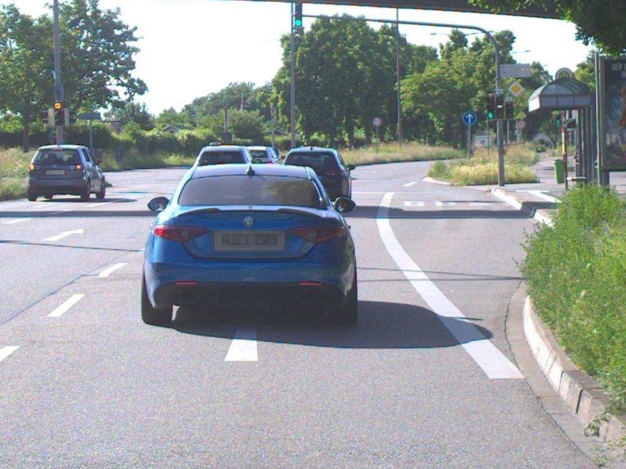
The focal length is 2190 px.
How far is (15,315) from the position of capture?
20.7 meters

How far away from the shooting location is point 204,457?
11366mm

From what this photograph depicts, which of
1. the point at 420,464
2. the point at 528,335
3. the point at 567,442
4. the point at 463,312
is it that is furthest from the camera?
the point at 463,312

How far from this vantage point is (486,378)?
15.4 m

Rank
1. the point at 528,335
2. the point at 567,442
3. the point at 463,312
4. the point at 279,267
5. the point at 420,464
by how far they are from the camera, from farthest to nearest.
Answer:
the point at 463,312 → the point at 528,335 → the point at 279,267 → the point at 567,442 → the point at 420,464

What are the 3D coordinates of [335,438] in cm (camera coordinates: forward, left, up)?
(1236, -13, -114)

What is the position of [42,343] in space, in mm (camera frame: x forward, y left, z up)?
(17801, 2200, -880)

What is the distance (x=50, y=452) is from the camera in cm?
1155

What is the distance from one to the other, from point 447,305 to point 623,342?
8673mm

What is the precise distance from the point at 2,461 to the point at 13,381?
3804 mm

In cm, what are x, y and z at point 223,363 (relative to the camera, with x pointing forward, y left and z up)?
(1637, 67, -96)

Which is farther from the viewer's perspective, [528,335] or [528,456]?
[528,335]

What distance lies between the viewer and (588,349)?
13.9 metres

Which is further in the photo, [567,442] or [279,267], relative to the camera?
[279,267]

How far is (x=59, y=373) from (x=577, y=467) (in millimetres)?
5348

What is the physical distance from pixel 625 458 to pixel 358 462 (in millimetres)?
1361

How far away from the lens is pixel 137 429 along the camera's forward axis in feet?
41.3

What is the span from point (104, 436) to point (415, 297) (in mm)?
11757

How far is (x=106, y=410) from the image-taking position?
13408 millimetres

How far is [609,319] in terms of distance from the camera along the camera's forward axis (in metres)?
15.9

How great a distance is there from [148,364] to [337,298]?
6.70 ft

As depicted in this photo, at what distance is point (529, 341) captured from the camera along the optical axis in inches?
723

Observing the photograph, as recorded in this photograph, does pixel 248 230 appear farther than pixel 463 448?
Yes
